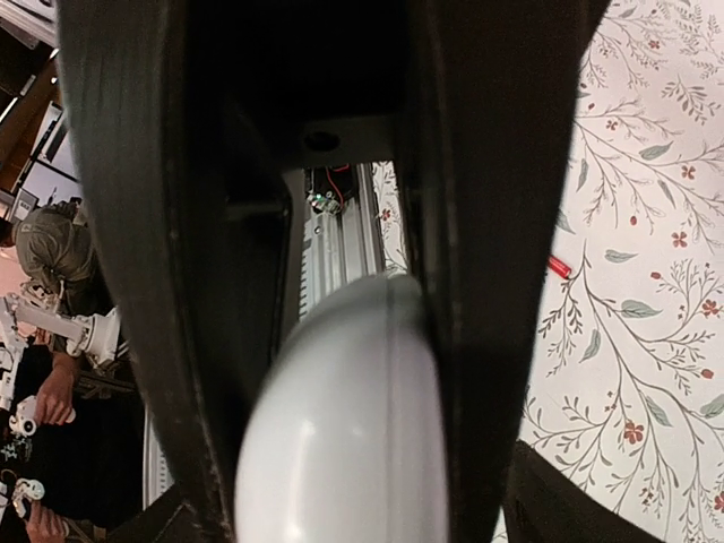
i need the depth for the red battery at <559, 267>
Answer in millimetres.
approx. 283 mm
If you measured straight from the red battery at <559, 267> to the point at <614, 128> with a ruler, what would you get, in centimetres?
approx. 14.8 cm
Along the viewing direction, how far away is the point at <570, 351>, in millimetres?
approx. 257 mm
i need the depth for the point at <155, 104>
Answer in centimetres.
approx. 3.1 cm
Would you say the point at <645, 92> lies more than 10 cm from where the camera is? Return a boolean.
true
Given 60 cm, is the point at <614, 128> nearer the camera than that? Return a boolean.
true
